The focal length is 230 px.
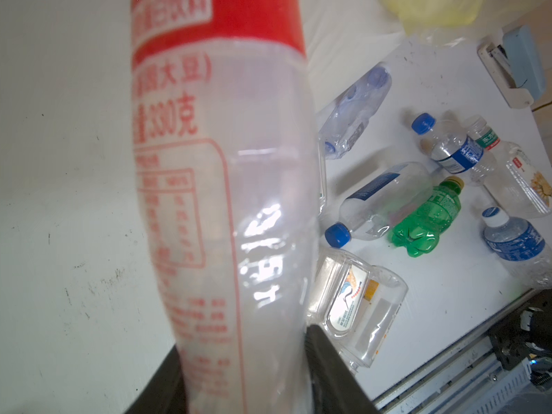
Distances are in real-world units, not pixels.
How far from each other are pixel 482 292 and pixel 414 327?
0.17 metres

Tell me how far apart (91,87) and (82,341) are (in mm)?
293

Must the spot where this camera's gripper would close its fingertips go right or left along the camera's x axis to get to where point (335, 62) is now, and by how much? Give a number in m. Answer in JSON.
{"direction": "right", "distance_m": 0.067}

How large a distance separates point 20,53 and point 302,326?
1.394ft

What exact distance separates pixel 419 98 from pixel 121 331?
600 mm

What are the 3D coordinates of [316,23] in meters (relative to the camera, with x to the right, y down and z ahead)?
(0.032, -0.142, 0.194)

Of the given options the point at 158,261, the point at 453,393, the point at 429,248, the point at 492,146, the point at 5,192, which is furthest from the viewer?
the point at 492,146

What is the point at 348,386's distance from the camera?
66 millimetres

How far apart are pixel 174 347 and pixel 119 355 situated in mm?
264

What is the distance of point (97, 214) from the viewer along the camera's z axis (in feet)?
0.87

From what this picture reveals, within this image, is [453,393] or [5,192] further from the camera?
[453,393]

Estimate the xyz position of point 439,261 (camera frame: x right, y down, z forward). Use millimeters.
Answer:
(287, 90, 442)

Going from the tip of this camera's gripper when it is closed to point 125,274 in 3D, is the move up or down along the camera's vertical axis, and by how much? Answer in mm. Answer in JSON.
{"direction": "down", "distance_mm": 27}

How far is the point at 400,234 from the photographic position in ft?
1.25

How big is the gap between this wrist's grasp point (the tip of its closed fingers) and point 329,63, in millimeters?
239

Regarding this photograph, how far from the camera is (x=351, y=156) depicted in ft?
1.32

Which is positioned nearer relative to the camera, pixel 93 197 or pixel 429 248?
pixel 93 197

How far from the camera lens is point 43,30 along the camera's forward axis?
265 millimetres

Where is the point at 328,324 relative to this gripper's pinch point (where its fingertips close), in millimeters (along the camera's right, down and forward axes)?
(72, 86, 198)

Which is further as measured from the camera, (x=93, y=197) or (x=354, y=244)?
(x=354, y=244)

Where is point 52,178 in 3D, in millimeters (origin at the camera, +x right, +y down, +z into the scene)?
(-268, -32, 252)

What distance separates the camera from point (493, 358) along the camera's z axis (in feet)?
1.50

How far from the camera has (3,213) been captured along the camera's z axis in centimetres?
23.2

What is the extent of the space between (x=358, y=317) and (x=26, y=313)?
0.39 m

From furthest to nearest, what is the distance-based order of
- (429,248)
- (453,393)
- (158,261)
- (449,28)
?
(453,393) > (429,248) > (449,28) > (158,261)

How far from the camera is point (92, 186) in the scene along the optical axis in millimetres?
265

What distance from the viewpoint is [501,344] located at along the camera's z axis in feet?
1.48
